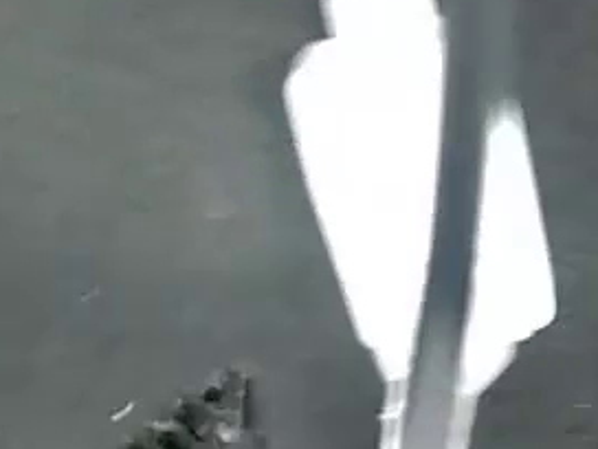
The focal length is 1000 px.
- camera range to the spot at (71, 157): 17.4 centimeters.
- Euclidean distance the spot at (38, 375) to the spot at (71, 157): 4.8 centimeters.
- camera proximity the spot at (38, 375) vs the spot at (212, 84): The spot at (212, 84).
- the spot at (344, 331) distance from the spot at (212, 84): 5.3 centimeters.
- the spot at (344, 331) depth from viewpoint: 18.6 centimeters.
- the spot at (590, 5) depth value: 15.4 centimeters.
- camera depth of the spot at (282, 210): 17.5 centimeters.
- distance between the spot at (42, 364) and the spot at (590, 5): 12.0 centimeters.
